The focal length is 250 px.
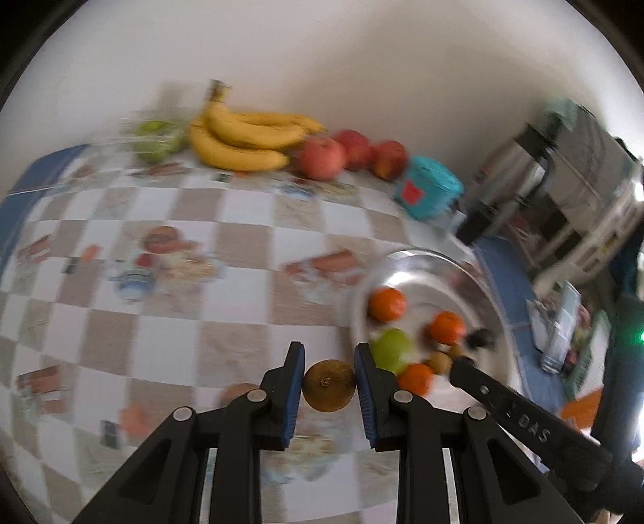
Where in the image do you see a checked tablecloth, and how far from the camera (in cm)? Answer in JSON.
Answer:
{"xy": [160, 241], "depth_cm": 23.3}

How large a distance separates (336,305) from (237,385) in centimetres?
12.8

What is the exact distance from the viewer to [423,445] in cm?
5.2

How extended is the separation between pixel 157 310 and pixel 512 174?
606 millimetres

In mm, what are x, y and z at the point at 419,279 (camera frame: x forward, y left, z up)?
(306, -121, 6)

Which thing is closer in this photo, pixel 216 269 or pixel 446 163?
pixel 216 269

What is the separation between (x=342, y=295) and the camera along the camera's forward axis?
266mm

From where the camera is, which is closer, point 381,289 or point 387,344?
point 387,344

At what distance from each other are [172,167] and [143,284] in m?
0.213

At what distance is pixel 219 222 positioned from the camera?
26.8 centimetres

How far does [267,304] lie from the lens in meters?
0.236

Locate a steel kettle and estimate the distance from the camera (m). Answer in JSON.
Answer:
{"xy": [510, 177], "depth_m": 0.358}

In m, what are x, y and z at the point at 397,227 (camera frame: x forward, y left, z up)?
(0.358, -0.109, 0.085)

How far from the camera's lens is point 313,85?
34.2 cm

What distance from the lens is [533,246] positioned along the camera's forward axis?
501mm

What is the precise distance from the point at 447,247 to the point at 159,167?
47.8 centimetres

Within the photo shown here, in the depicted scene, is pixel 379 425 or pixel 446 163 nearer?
pixel 379 425

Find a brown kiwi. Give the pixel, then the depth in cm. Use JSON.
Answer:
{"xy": [329, 385], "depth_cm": 10.4}

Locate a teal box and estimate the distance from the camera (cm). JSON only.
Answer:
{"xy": [428, 193], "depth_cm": 34.5}

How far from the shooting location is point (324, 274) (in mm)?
273

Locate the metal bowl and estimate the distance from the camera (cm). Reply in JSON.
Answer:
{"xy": [422, 261], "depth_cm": 29.9}

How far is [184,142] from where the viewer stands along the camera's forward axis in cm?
31.4
